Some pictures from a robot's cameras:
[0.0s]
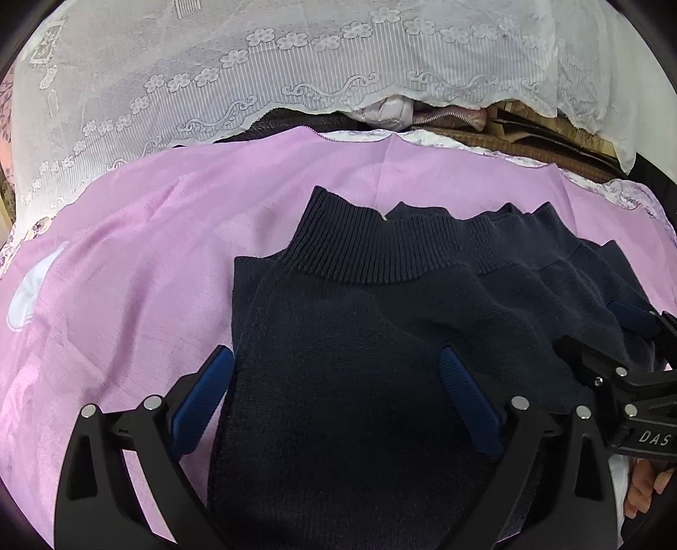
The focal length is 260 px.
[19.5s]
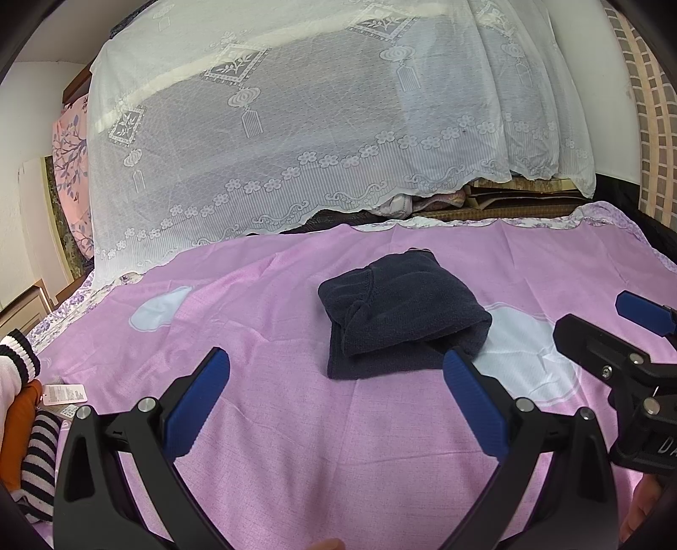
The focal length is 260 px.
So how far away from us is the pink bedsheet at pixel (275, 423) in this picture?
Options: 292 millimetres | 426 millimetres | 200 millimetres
200 millimetres
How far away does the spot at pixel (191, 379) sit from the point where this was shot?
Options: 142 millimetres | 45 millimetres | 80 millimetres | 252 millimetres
80 millimetres
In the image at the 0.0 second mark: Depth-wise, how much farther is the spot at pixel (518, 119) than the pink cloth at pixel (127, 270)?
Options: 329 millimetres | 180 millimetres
180 millimetres
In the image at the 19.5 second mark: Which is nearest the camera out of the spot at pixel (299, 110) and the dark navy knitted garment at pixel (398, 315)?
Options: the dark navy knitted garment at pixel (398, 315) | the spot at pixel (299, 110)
the dark navy knitted garment at pixel (398, 315)
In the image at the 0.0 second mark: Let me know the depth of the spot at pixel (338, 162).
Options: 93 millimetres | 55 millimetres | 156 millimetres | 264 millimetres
264 millimetres
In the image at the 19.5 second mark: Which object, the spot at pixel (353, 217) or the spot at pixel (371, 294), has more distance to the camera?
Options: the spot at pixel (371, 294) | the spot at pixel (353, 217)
the spot at pixel (353, 217)
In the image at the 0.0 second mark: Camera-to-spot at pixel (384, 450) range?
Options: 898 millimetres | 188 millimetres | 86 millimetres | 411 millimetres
86 millimetres
